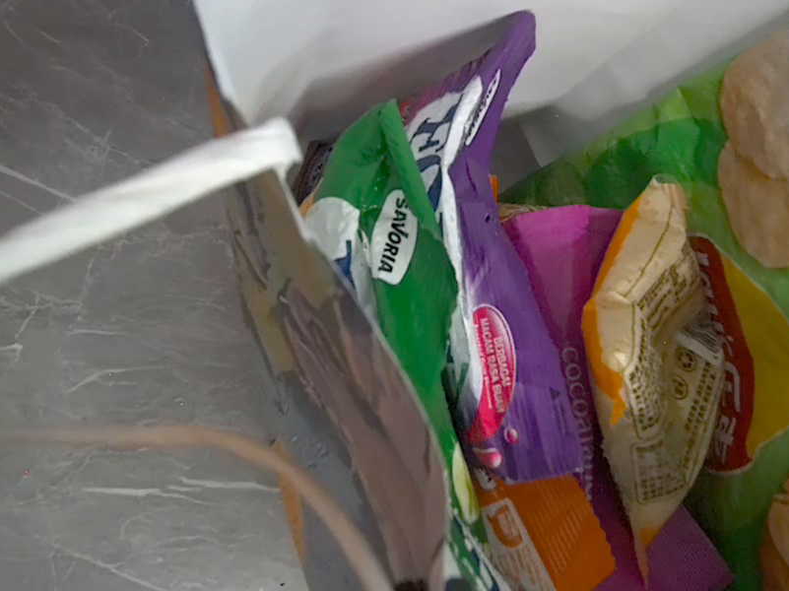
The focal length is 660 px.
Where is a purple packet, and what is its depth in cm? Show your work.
Pixel: (518, 426)
Edges: (467, 65), (516, 481)
Size in pixels = √((516 − 467)² + (481 − 65)²) = 419 px
Actual size ≈ 10.7 cm
Depth = focal length × actual size / size in pixels = 660 × 10.7 / 419 = 16.9 cm
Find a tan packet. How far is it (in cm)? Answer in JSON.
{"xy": [656, 348], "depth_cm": 20.5}
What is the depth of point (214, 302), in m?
0.322
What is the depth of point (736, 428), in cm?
22.0
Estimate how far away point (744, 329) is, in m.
0.216
